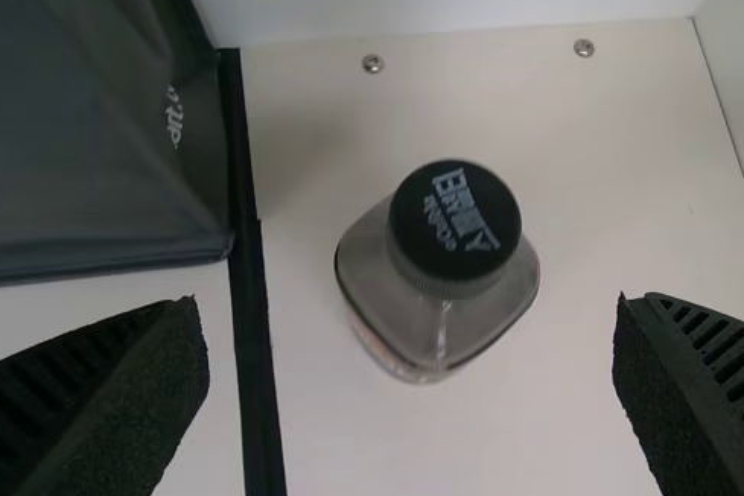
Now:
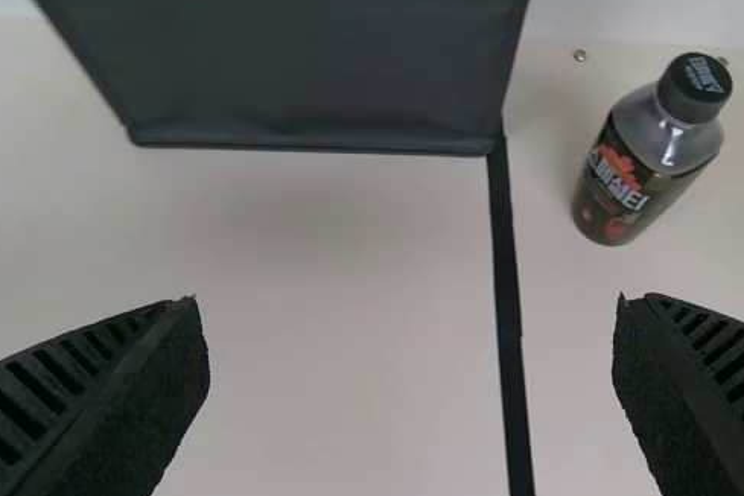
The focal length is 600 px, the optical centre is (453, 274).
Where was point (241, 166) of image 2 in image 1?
out of view
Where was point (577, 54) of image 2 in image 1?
[368, 61]
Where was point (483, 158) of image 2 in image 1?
[223, 263]
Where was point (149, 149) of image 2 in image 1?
out of view
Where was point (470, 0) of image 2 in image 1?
[7, 91]
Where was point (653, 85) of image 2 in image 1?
[391, 209]
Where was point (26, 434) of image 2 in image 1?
on the gripper
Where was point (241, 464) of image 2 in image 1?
out of view
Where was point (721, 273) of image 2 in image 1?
[589, 389]
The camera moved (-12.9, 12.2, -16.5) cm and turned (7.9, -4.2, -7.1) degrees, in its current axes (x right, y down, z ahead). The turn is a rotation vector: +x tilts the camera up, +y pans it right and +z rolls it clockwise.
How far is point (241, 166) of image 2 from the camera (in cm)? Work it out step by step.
Match in image 1: out of view, so can't triangulate
Depth ≈ 47.9 cm
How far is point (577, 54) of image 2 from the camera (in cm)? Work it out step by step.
Match in image 1: (368, 61)
Lens distortion: small
Without the rotation = (368, 61) rotated by (-7.9, 4.2, 7.1) degrees = (436, 145)
Shift in x = 436 − 577 = -141 px
Pixels from centre = 436 − 453 = -17 px
Depth = (focal length × move right − pixels from centre × move ahead) / shift = (600 × (-12.9) − (-17) × (-16.5)) / (-141) = (-7740 − 280.5) / (-141) = -8020.5 / (-141) = 56.9 cm
